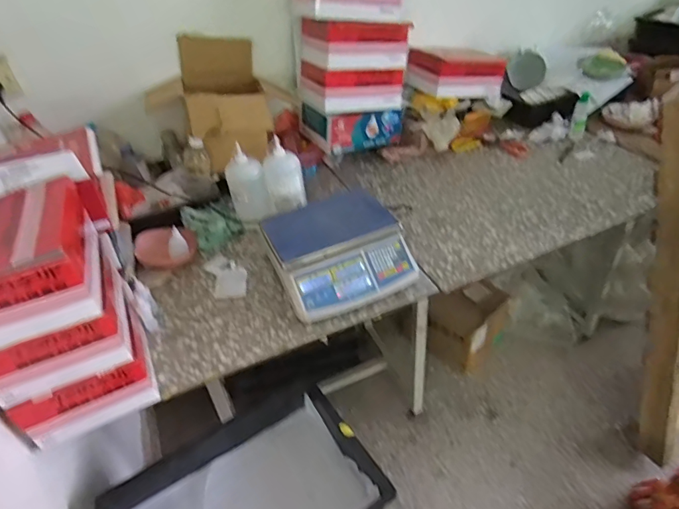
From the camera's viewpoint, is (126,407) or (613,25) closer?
(126,407)

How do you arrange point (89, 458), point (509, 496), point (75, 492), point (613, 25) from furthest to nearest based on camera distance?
point (613, 25), point (509, 496), point (89, 458), point (75, 492)

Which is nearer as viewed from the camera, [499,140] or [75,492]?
[75,492]

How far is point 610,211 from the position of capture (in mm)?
1108

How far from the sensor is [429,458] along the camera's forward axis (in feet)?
4.785

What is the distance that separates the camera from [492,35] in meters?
1.815

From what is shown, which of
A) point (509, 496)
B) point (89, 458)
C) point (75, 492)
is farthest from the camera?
point (509, 496)

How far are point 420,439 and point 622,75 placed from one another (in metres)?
1.243

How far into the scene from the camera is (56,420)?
2.513 feet

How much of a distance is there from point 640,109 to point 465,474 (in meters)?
1.165

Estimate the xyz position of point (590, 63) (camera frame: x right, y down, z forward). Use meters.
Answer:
(0.747, -0.567, 1.401)

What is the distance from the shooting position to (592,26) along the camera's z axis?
5.223 ft

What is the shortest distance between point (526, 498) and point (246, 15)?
5.999 feet

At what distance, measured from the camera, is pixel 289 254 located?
0.944 m

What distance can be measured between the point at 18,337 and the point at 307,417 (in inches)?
21.72

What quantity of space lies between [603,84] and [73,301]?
57.36 inches

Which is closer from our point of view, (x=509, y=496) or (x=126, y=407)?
(x=126, y=407)

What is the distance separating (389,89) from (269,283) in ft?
2.055

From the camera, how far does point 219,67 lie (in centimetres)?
127.0

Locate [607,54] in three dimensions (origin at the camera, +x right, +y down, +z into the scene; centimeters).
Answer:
(77.8, -58.1, 136.5)

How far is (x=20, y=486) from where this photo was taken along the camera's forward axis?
28.43 inches

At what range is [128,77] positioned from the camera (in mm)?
1684

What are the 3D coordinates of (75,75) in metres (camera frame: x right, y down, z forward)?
(-0.900, -0.609, 1.604)
